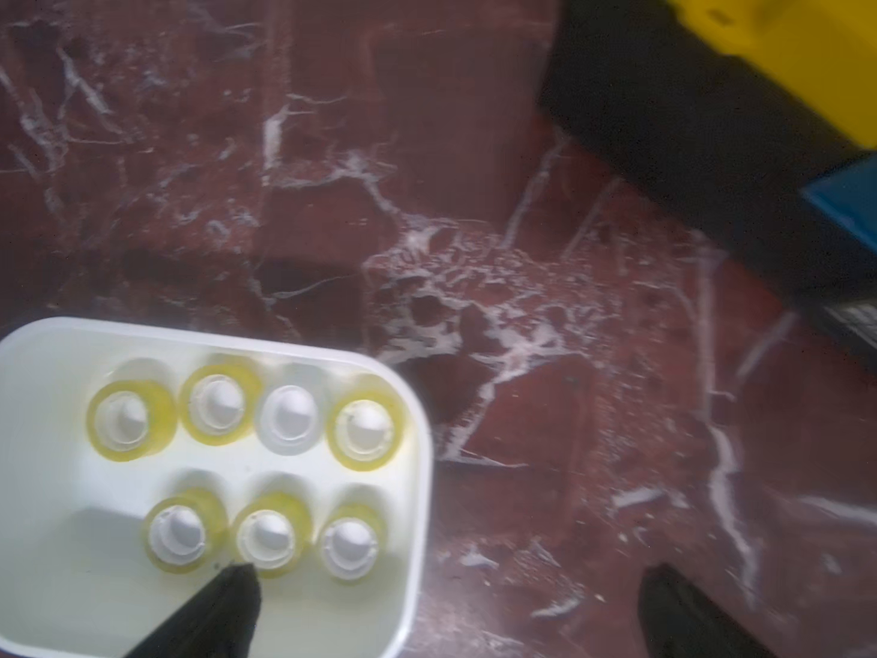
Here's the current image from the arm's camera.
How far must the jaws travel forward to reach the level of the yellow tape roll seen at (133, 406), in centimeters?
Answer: 16.7 cm
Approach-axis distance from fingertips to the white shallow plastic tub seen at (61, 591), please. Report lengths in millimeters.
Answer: 95 mm
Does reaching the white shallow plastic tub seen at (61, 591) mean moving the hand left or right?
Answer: left
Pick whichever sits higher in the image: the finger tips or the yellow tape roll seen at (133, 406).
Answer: the yellow tape roll seen at (133, 406)
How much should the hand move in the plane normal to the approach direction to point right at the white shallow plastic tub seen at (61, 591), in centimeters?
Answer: 23.5 cm left / 14.1 cm down
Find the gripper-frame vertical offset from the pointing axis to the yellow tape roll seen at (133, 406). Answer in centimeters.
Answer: 6.4 cm down
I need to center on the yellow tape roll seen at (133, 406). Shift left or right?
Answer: left
